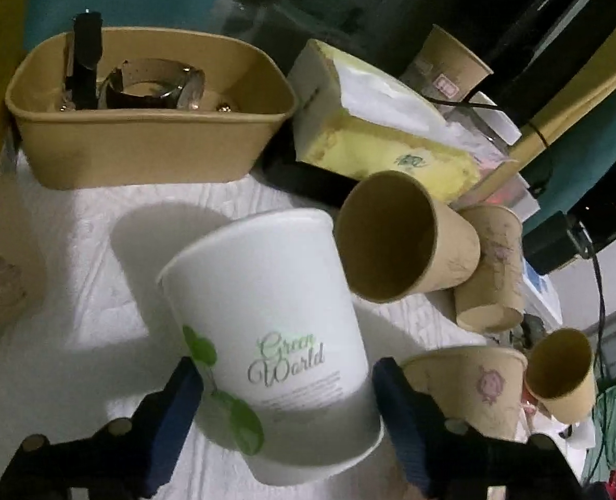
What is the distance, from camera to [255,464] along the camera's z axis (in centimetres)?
8.6

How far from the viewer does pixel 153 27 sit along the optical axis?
16.3cm

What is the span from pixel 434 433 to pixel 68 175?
0.19m

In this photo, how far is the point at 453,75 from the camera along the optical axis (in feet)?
0.84

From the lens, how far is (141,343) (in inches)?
4.72

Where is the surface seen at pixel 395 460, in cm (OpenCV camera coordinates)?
(5.1, 11.3, 14.3)

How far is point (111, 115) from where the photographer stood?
0.11 meters

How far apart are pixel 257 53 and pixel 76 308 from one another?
0.681 ft

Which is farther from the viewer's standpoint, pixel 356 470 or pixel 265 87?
pixel 265 87

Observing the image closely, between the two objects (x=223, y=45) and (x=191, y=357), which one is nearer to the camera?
(x=191, y=357)

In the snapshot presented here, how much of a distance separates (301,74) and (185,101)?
0.252 ft

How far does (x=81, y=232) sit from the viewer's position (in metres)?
0.13

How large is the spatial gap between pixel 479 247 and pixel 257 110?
185mm

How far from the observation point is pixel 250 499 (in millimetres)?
103

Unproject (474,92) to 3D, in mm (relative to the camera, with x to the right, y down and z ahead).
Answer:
(200, -192, 311)

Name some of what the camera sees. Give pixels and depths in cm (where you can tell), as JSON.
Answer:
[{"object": "white paper cup", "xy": [274, 335], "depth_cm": 8.7}, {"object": "brown tub", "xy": [149, 108]}, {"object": "yellow tissue pack", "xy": [384, 133], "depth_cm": 16.7}]

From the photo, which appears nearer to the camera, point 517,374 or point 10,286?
point 10,286

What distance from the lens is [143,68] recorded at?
0.557 ft
